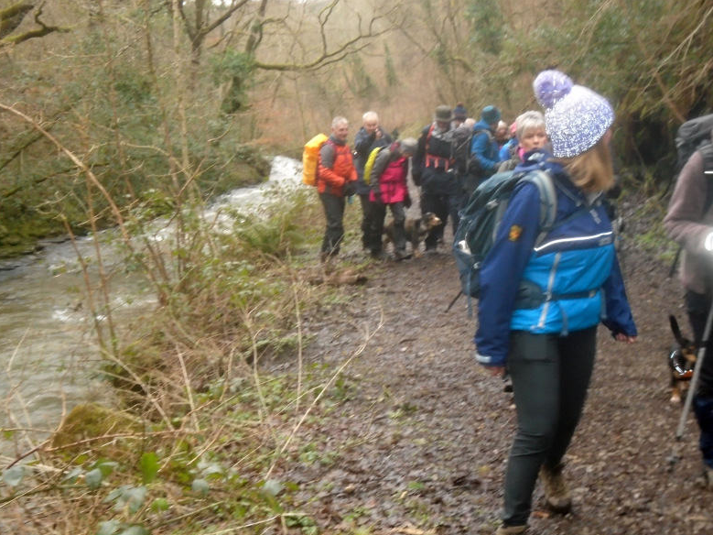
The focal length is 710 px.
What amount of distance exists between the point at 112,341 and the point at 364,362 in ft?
9.44

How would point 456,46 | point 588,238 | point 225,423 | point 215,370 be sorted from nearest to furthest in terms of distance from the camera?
1. point 588,238
2. point 225,423
3. point 215,370
4. point 456,46

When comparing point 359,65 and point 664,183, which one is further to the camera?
point 359,65

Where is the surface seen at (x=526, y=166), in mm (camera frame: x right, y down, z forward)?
(774, -460, 3246)

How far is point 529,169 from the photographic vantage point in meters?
3.17

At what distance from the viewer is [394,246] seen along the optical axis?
11064mm

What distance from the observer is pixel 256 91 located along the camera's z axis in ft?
74.0

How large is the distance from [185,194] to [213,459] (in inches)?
274

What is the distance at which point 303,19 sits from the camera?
20330 mm

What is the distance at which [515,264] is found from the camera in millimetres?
3028

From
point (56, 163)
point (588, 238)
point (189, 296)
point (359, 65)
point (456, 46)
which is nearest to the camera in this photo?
point (588, 238)

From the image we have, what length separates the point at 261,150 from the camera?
21.6m

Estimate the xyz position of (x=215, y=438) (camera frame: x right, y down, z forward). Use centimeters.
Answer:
(-88, 107, 447)

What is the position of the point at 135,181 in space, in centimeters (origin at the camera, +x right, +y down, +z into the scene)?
(-415, -161, 1342)

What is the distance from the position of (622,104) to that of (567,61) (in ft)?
4.59

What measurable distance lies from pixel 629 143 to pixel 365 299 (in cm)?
623

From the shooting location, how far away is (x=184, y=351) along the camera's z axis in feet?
24.4

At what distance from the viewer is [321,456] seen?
5173 mm

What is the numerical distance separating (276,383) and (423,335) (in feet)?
5.88

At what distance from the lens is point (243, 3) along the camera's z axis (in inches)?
725

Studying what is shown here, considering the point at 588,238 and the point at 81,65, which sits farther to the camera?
the point at 81,65

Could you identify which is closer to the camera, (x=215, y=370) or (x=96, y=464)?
(x=96, y=464)

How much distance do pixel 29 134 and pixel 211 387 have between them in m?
11.3
